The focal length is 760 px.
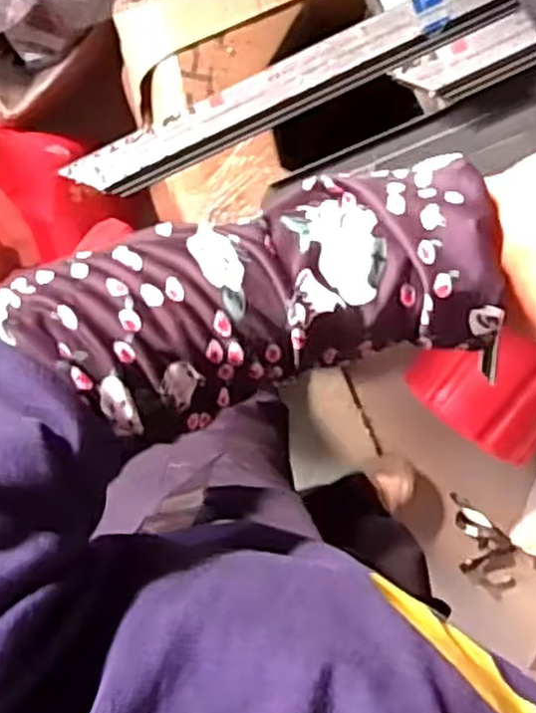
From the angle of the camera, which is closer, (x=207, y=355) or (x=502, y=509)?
(x=207, y=355)

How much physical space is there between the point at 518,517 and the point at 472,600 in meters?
0.190

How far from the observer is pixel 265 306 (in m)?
0.291

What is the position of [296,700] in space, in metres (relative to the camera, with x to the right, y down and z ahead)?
(0.008, 0.098, 0.221)

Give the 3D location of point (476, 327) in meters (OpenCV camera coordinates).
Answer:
(0.081, -0.012, 0.301)

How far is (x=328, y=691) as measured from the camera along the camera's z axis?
230 mm

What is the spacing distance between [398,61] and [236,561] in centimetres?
39.7

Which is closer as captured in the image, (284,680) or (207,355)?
(284,680)

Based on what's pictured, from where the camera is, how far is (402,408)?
1.296 m

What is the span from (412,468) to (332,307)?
1054 millimetres

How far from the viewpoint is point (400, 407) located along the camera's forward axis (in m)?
1.296

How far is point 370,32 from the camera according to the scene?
0.534 metres

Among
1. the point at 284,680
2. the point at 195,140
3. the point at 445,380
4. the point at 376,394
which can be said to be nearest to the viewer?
the point at 284,680

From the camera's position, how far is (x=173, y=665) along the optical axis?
8.68 inches

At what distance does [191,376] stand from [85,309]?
49mm

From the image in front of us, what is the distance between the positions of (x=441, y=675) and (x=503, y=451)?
90.6 centimetres

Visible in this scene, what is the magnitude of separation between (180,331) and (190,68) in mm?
617

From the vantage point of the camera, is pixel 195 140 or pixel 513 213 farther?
pixel 195 140

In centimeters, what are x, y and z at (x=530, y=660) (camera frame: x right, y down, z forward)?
(46.8, 54.3, 140.8)

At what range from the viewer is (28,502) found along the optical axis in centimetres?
23.7

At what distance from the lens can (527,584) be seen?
54.69 inches

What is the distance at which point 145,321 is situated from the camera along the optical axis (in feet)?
0.921

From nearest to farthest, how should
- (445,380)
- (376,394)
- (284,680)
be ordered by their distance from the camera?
(284,680), (445,380), (376,394)
